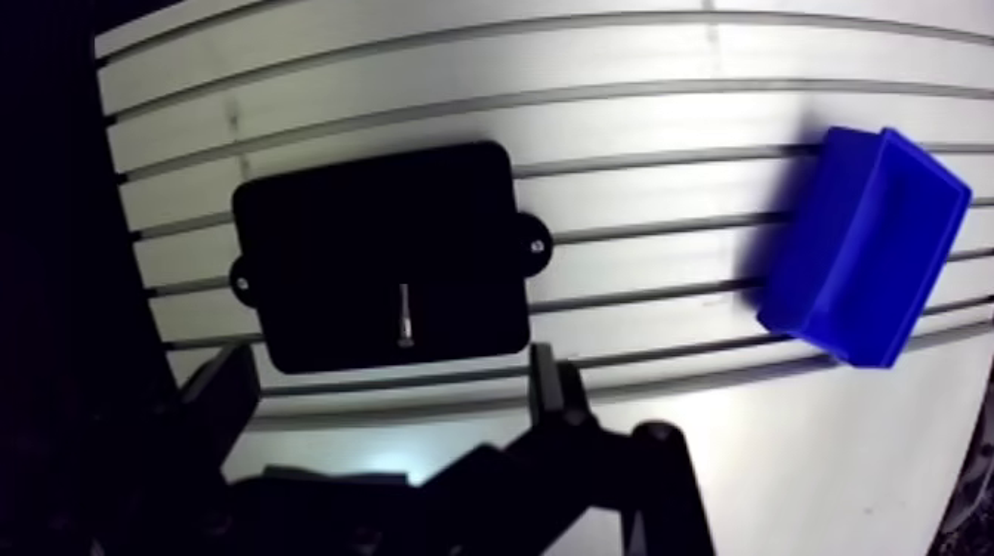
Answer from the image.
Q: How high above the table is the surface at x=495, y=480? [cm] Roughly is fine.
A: 30 centimeters
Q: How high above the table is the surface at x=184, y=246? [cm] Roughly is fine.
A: 0 centimeters
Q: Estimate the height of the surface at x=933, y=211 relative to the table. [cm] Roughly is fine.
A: 5 centimeters
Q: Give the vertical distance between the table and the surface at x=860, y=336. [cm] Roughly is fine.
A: 3 centimeters
